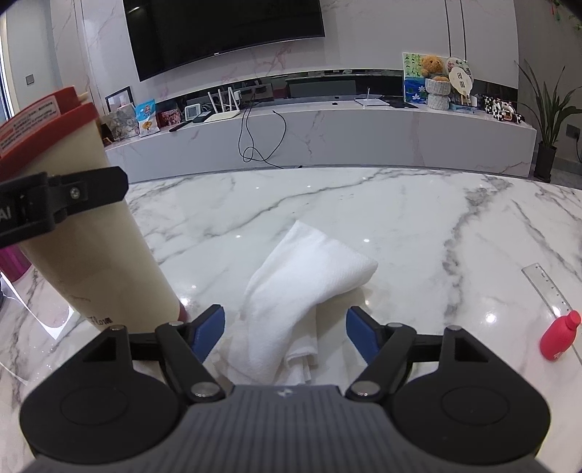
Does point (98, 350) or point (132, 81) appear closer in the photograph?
point (98, 350)

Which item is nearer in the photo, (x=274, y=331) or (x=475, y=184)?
(x=274, y=331)

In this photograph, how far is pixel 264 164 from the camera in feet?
4.644

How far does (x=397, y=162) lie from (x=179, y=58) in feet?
4.438

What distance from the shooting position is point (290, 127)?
4.138 feet

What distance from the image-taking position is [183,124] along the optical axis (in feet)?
4.684

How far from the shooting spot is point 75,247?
0.100m

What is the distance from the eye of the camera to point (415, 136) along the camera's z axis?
44.81 inches

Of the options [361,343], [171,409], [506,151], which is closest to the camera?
[171,409]

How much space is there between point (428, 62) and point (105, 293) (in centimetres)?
154.3

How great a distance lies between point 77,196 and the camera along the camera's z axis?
0.081m

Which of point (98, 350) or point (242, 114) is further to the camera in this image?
point (242, 114)

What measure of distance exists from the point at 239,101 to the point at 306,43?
0.515 metres

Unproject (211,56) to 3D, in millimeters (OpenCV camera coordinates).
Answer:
(-422, -1056, 1219)

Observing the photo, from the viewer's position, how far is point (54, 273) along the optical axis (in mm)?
101

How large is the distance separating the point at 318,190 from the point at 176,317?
238 millimetres

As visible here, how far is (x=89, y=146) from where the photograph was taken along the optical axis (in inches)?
3.80

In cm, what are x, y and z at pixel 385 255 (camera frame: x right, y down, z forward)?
(8.8, 0.9, 23.3)

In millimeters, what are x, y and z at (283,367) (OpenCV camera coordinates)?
(-2, 69, 144)

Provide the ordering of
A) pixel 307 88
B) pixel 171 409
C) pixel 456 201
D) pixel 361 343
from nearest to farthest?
pixel 171 409
pixel 361 343
pixel 456 201
pixel 307 88

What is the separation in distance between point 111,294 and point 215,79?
163.5 cm

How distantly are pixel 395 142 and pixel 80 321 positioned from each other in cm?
134.9

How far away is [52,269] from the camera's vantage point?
0.325 ft
